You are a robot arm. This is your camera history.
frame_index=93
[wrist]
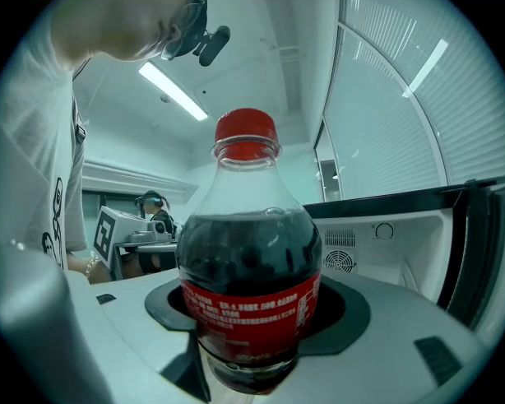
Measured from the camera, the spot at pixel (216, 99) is 207cm away.
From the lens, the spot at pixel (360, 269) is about 25cm away.
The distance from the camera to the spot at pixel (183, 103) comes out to 142cm.
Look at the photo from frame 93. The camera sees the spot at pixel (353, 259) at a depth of 27cm.
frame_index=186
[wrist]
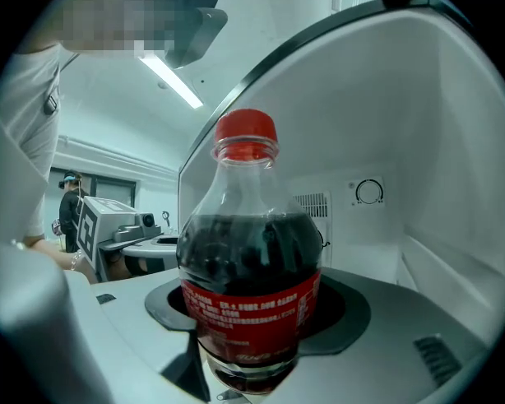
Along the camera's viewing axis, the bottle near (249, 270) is 5cm out.
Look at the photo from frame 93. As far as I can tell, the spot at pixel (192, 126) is 253cm from the camera.
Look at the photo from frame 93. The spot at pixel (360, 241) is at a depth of 26cm.
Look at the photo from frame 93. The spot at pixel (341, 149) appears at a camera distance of 111cm.
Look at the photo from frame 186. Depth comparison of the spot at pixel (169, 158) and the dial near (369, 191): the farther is the spot at pixel (169, 158).
